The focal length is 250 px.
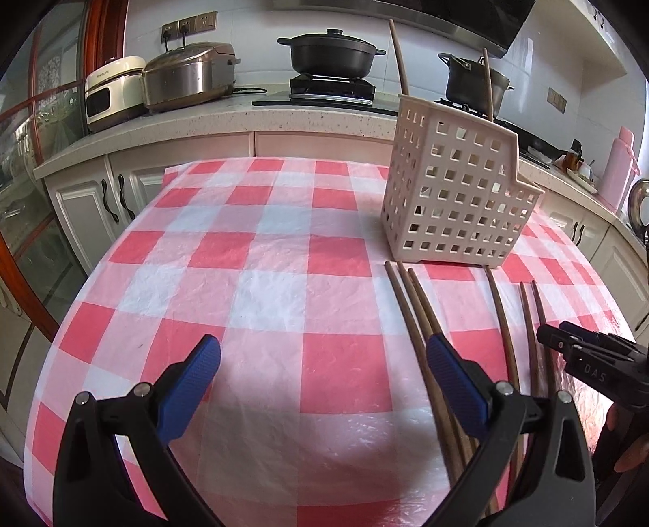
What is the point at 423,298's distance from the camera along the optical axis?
195 millimetres

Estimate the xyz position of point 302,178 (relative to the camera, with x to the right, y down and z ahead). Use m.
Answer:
(-0.032, -0.134, 0.362)

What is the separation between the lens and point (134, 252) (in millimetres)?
216

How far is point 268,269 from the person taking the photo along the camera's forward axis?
0.698 ft

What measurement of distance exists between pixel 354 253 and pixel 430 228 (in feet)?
0.248

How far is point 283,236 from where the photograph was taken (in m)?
0.250

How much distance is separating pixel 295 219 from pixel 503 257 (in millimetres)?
239

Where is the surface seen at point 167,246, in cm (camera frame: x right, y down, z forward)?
(-16.4, -2.1, 22.7)

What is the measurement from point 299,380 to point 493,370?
5.76 inches

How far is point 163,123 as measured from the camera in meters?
0.345

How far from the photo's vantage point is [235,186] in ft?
1.099

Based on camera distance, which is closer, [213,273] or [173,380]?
[173,380]

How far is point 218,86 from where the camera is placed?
0.547 meters

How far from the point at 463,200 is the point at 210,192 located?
0.312 meters

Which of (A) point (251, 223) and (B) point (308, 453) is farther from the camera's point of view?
(A) point (251, 223)

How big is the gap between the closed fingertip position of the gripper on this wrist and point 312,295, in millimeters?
67

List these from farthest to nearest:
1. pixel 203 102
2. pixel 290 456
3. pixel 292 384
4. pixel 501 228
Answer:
1. pixel 203 102
2. pixel 501 228
3. pixel 292 384
4. pixel 290 456

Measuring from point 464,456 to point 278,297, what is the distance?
0.176m

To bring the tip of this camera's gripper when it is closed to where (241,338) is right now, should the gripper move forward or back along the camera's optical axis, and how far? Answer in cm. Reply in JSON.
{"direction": "forward", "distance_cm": 3.1}

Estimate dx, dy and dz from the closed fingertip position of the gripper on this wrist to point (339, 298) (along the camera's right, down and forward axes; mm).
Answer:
(13, -10, 65)

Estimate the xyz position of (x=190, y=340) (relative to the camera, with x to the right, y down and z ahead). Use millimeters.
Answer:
(-94, 52, 154)

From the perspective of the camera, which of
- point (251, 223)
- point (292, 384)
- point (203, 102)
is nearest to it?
point (292, 384)

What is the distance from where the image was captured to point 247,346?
0.157 meters

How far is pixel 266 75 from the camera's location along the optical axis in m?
0.742

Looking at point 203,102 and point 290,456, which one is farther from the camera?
point 203,102

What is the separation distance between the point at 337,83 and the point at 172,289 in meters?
0.596

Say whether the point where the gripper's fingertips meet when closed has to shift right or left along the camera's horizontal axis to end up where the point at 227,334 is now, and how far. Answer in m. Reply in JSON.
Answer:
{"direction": "left", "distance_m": 0.067}
